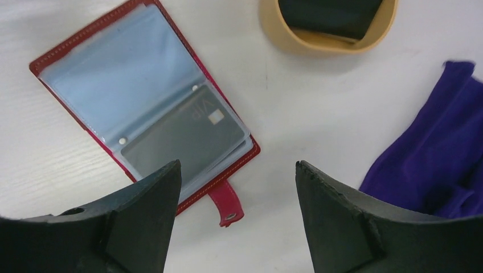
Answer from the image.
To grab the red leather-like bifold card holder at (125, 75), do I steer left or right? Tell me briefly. I'm going with left.
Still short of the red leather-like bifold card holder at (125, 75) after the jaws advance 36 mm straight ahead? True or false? True.
